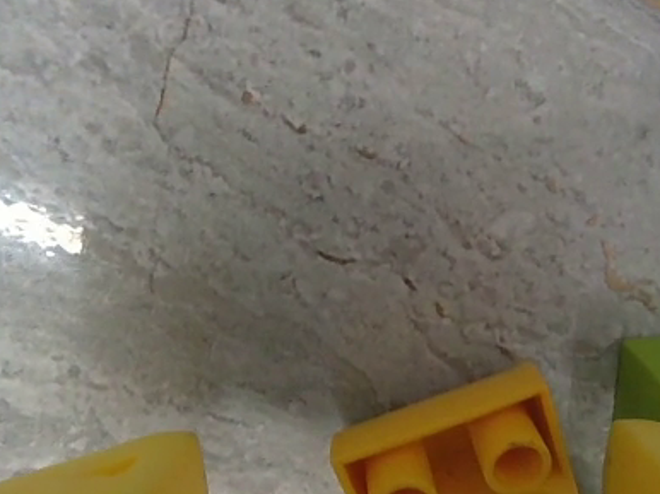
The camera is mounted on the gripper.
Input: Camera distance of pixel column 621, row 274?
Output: approximately 10.5cm
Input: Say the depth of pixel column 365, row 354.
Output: approximately 10.8cm
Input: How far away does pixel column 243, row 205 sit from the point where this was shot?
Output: approximately 9.9cm
